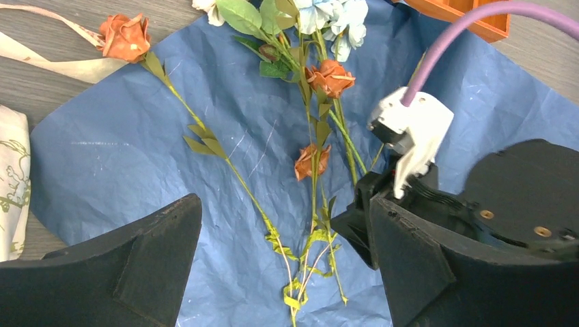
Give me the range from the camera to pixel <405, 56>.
414 millimetres.
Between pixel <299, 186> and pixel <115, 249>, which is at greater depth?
Pixel <299, 186>.
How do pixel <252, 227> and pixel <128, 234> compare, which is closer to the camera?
Pixel <128, 234>.
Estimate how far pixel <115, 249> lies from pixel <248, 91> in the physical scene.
299 millimetres.
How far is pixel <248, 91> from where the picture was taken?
355 millimetres.
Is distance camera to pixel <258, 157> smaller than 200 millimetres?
No.
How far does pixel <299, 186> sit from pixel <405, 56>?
238 millimetres.
